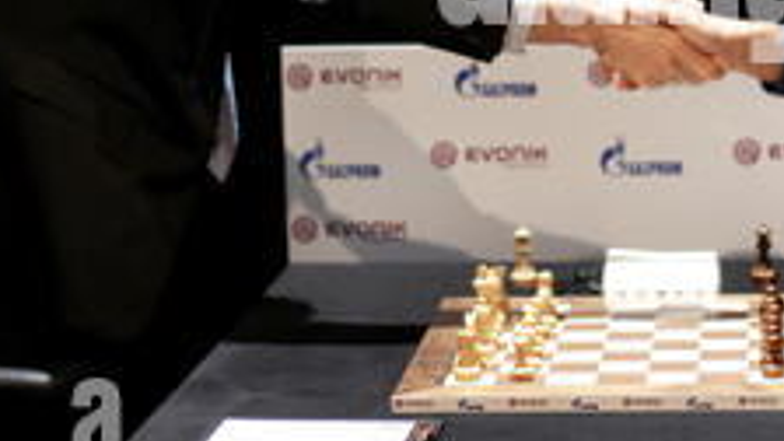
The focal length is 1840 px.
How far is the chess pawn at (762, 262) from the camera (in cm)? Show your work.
Endpoints: (757, 228), (767, 290)
Physical size ≈ 11.4 cm
Size in the image = √((767 - 757)² + (290 - 228)²) = 63 px
Depth = focal length × physical size / size in the image = 1840 × 11.4 / 63 = 333.0 cm
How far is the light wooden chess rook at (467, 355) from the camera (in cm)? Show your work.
Endpoints: (472, 330), (464, 381)
Physical size ≈ 7.8 cm
Size in the image = √((472 - 464)² + (381 - 330)²) = 52 px
Depth = focal length × physical size / size in the image = 1840 × 7.8 / 52 = 276.0 cm
